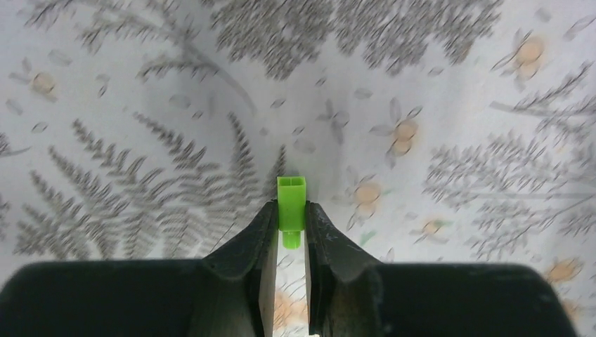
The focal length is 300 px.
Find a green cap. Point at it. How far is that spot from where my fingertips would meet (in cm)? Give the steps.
Where the fingertips would meet: pixel (294, 209), depth ≈ 14.9 cm
Green cap: pixel (290, 184), depth ≈ 14.5 cm
Forward = object depth - fingertip depth = 14.5 - 14.9 = -0.4 cm
Right of the fingertips ≈ -0.2 cm
Down from the fingertips ≈ -1.3 cm
Distance = √(forward² + right² + down²) = √((-0.4)² + (-0.2)² + (-1.3)²) = 1.4 cm
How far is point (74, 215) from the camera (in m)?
0.156
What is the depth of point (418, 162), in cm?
14.8
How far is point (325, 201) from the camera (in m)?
0.156
